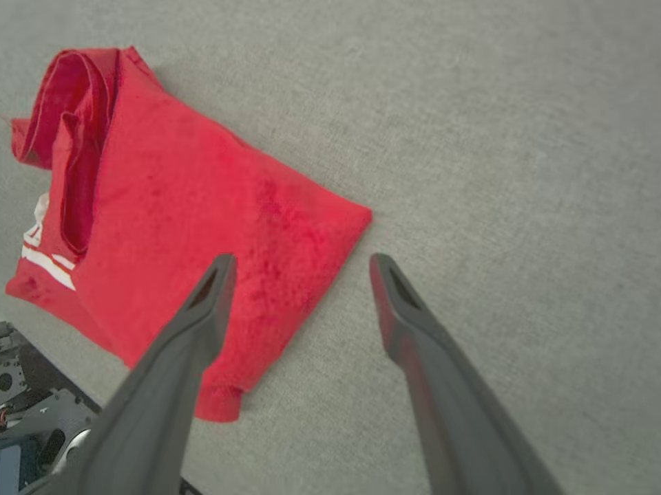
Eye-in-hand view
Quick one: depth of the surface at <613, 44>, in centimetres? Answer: Depth: 22.2 cm.
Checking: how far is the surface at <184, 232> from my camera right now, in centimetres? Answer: Close to 17.5 cm.
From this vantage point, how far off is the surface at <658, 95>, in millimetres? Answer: Roughly 212 mm from the viewpoint.
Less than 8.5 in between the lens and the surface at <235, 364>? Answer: yes
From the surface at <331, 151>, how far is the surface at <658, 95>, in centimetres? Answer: About 20.2 cm apart.
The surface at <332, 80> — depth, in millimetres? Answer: 223 mm, roughly.
